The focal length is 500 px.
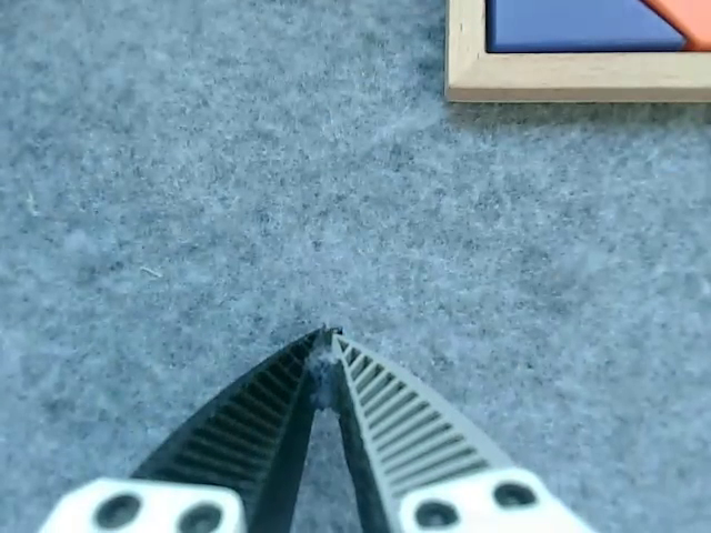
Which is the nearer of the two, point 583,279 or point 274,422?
point 274,422

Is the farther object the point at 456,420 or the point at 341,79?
the point at 341,79

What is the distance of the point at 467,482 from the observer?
7.6 cm

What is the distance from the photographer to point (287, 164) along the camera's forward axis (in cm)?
13.6

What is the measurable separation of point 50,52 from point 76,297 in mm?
70

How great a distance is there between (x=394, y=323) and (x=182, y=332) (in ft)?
0.185

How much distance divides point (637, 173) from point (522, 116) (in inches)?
1.30

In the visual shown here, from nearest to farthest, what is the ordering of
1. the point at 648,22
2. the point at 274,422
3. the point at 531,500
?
the point at 531,500 < the point at 274,422 < the point at 648,22

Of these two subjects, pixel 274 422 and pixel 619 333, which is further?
pixel 619 333

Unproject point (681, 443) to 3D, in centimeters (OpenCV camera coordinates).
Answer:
(8.1, 4.4, 12.4)

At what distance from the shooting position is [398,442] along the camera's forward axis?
3.47 inches

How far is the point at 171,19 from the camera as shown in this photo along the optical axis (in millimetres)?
142

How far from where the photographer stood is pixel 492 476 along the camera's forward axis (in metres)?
0.077

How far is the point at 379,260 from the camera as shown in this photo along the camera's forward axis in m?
0.133

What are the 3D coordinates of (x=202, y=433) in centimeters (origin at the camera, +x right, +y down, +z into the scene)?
(-2.8, 3.0, 9.1)

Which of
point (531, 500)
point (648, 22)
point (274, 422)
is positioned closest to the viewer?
point (531, 500)

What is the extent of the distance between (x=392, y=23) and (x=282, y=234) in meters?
0.065

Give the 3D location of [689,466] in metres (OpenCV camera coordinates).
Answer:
(0.082, 0.050, 0.124)

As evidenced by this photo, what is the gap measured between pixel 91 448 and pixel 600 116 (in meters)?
0.160

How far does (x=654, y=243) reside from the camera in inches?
5.08

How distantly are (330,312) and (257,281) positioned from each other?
0.021 meters

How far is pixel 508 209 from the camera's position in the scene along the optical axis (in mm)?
132

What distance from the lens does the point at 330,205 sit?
5.30 inches
